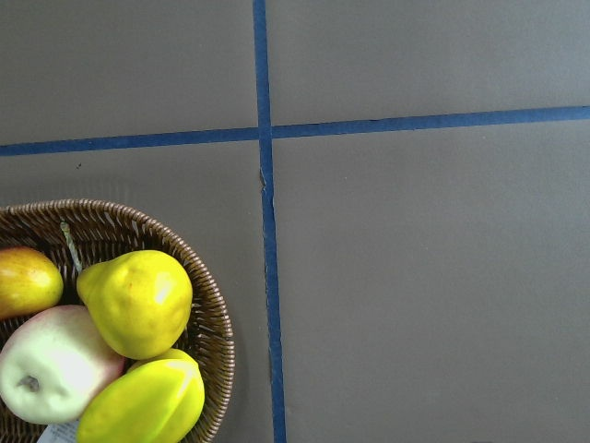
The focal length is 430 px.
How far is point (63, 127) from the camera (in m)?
0.359
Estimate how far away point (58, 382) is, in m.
0.285
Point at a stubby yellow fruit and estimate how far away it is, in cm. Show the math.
Location: (135, 294)
Edge pixels: (117, 257), (169, 347)
Apparent size = √((169 - 117)² + (347 - 257)²) = 104 px
Actual size ≈ 7.3 cm
Distance from the camera = focal length × actual size / apparent size = 430 × 7.3 / 104 = 30.2 cm
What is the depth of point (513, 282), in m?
0.336
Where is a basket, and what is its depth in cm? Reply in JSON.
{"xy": [107, 230], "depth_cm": 33.7}
